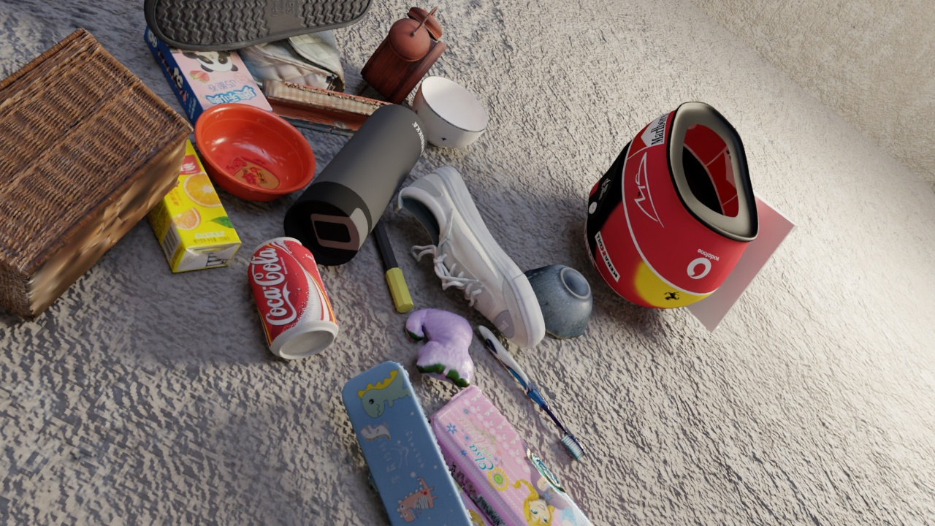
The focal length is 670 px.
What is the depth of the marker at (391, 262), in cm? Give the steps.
Edges: (377, 223), (406, 313)
Real size parallel to the image plane ≈ 10.7 cm
Size in the image = √((406 − 377)² + (313 − 223)²) = 95 px
Depth = focal length × real size / size in the image = 670 × 10.7 / 95 = 75.5 cm
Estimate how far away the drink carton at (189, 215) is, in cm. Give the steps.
Edges: (186, 142), (239, 248)
Real size parallel to the image plane ≈ 11.3 cm
Size in the image = √((239 − 186)² + (248 − 142)²) = 119 px
Depth = focal length × real size / size in the image = 670 × 11.3 / 119 = 63.6 cm
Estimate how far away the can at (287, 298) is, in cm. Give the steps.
Edges: (271, 238), (308, 356)
Real size parallel to the image plane ≈ 11.6 cm
Size in the image = √((308 − 271)² + (356 − 238)²) = 124 px
Depth = focal length × real size / size in the image = 670 × 11.6 / 124 = 62.7 cm
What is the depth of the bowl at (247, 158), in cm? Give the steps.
Edges: (200, 153), (313, 153)
Real size parallel to the image plane ≈ 12.3 cm
Size in the image = 313 − 200 = 113 px
Depth = focal length × real size / size in the image = 670 × 12.3 / 113 = 72.9 cm
